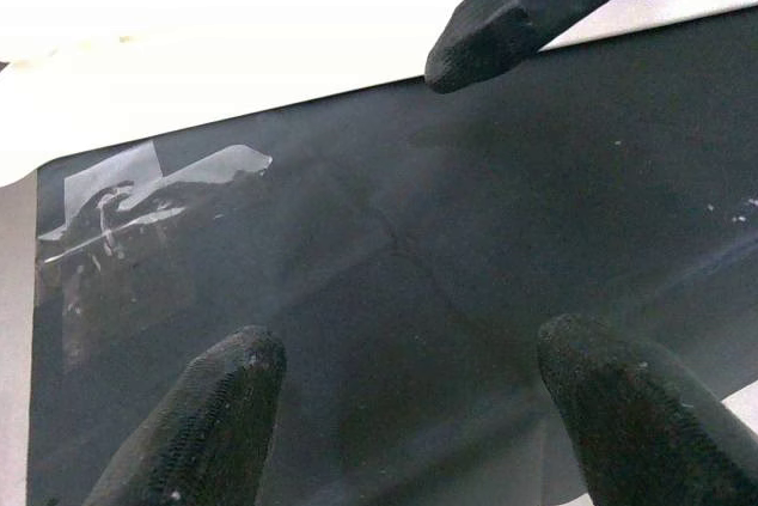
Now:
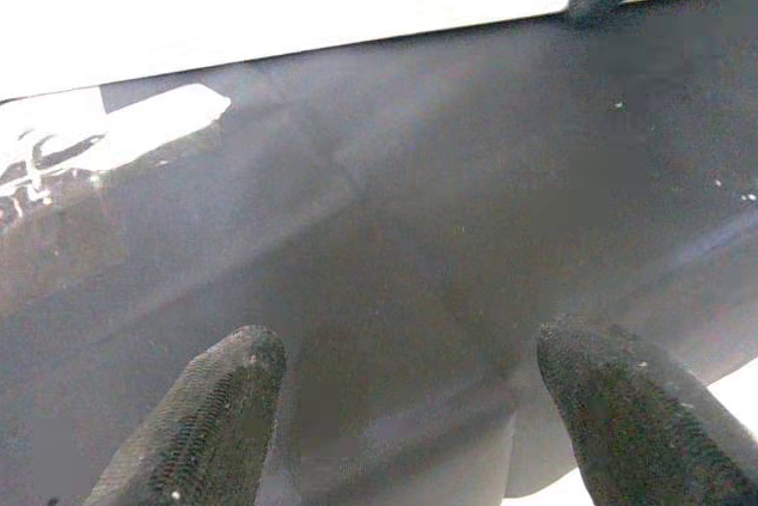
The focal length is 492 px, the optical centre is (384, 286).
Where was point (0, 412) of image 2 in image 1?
[70, 450]
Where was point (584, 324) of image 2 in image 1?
on the gripper
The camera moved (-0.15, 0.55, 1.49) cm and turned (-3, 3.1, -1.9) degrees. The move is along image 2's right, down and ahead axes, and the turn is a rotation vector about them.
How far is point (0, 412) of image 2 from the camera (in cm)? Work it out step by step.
Same point in image 1: (70, 450)
Lens distortion: small
Without the rotation = (70, 450) rotated by (3, -3.1, 1.9) degrees = (31, 416)
Shift in x = 31 - 0 = 31 px
Pixels from centre = 31 - 384 = -353 px
Depth = (focal length * move right - pixels from centre * move ahead) / shift = (492 * (-0.15) - (-353) * 1.49) / 31 = (-73.8 - (-525.97)) / 31 = 452.17 / 31 = 14.6 cm
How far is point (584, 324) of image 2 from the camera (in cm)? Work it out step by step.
Same point in image 1: it moves with the camera, so can't triangulate
Depth ≈ 9.1 cm
